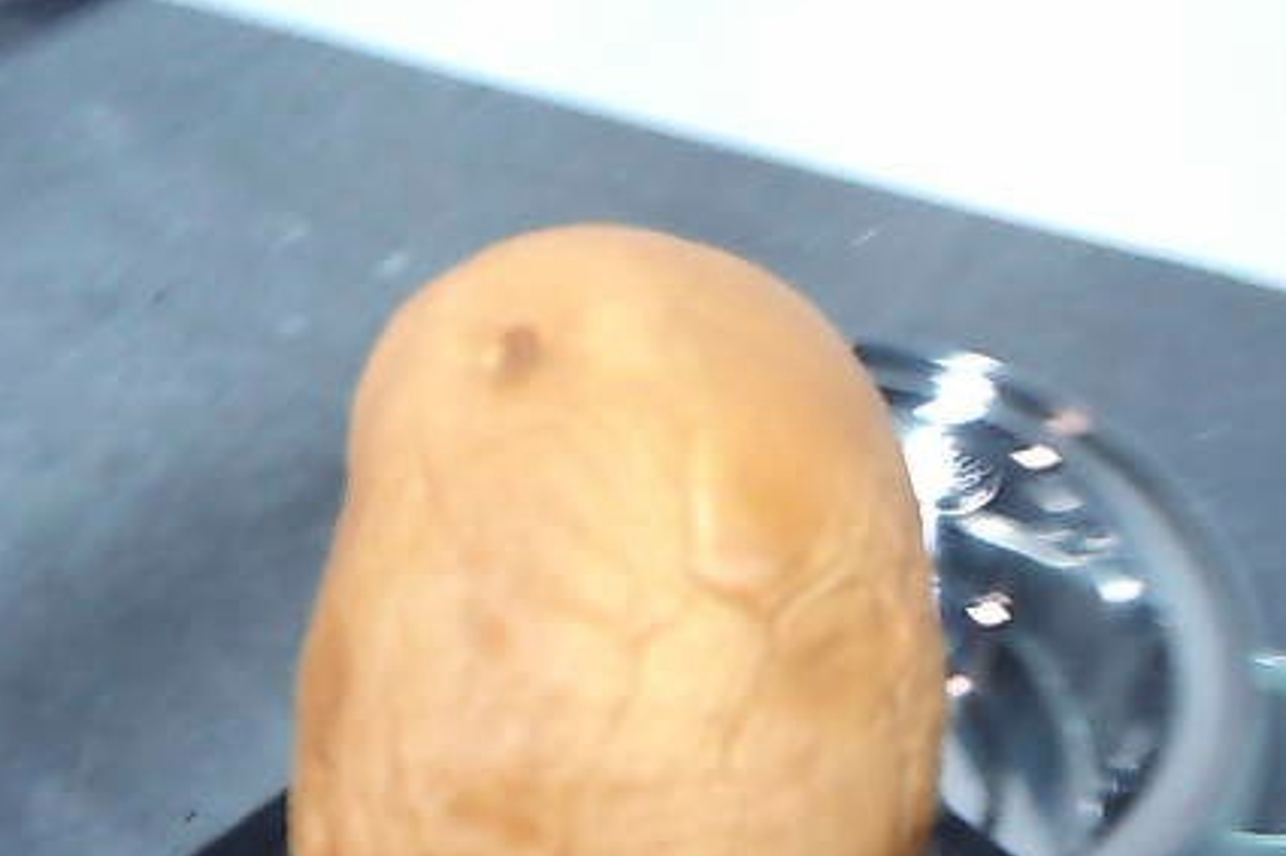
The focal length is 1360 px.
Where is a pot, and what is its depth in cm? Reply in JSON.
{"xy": [1087, 669], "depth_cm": 44.3}
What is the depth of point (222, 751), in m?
0.52
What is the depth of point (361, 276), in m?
0.71
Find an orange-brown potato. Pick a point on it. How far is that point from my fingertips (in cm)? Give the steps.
Where the fingertips would meet: pixel (625, 809), depth ~ 13.4 cm
Orange-brown potato: pixel (621, 733), depth ~ 8.7 cm
Forward = object depth - fingertip depth = 8.7 - 13.4 = -4.7 cm
Right of the fingertips ~ 0.0 cm
Down from the fingertips ~ -1.4 cm
Total distance = sqrt(forward**2 + right**2 + down**2) = sqrt((-4.7)**2 + 0.0**2 + (-1.4)**2) = 4.9 cm
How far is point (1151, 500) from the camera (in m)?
0.42
